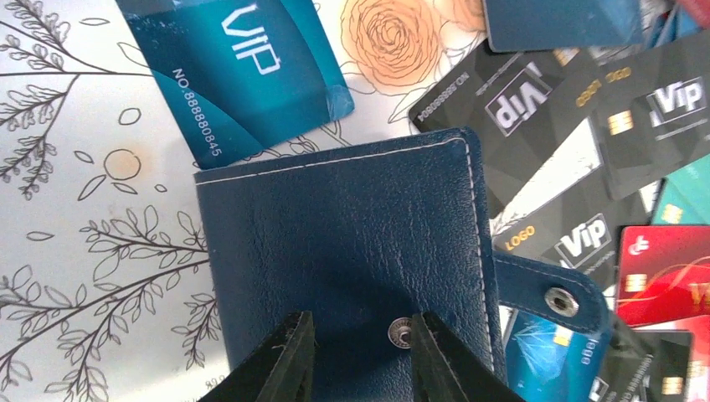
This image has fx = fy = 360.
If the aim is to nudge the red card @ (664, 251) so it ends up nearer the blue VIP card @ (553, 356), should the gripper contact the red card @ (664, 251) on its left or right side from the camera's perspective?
right

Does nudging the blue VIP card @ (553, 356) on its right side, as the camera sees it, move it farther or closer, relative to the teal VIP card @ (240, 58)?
closer

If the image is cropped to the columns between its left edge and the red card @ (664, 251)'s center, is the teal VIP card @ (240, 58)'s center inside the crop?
yes

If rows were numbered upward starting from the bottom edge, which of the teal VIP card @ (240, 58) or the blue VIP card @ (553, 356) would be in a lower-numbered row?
the blue VIP card

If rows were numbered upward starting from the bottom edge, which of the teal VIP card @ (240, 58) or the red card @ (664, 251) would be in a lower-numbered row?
the red card

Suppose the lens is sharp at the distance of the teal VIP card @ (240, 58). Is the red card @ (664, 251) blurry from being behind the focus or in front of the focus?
behind the focus

